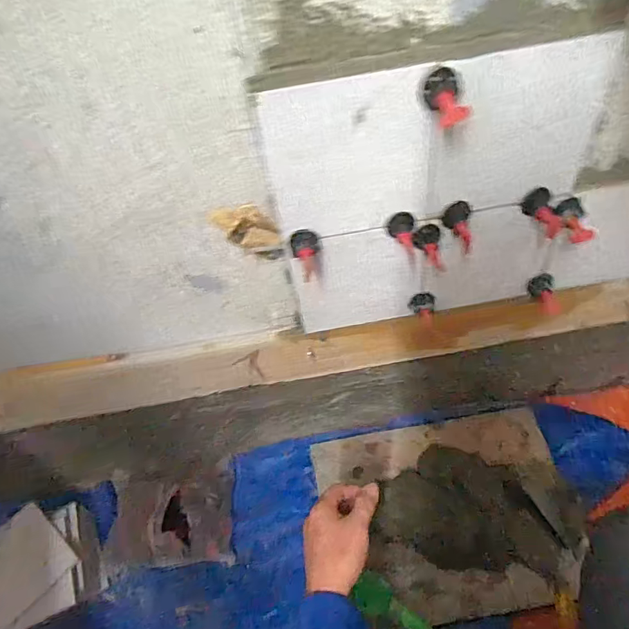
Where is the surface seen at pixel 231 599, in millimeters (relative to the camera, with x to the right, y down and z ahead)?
(-143, 496, 784)

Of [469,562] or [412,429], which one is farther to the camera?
[412,429]

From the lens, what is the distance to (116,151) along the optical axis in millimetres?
428

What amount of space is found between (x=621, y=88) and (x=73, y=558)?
0.947 metres

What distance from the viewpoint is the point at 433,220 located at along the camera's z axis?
19.33 inches

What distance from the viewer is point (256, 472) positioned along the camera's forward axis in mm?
867

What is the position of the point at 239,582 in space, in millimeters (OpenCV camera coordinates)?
(-131, 475, 799)

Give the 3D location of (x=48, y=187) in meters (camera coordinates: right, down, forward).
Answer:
(-0.233, -0.109, 0.446)

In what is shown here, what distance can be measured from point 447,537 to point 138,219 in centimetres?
66.7

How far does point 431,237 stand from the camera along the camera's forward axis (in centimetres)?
50.4

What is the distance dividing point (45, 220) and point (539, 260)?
0.531 metres

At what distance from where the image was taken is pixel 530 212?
1.624 feet

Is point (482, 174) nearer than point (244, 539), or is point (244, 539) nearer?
point (482, 174)

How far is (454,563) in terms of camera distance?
72.4 centimetres

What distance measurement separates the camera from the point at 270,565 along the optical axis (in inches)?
32.22

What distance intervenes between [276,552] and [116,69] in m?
0.767

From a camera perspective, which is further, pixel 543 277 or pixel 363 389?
pixel 363 389

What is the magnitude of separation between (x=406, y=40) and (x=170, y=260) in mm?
307

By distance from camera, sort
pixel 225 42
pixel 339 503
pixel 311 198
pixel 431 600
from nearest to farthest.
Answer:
pixel 225 42 → pixel 311 198 → pixel 339 503 → pixel 431 600

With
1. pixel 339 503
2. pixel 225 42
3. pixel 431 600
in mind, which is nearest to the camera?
pixel 225 42

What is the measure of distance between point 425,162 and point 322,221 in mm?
110

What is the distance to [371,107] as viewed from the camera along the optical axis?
15.58 inches

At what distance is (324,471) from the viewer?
2.797ft
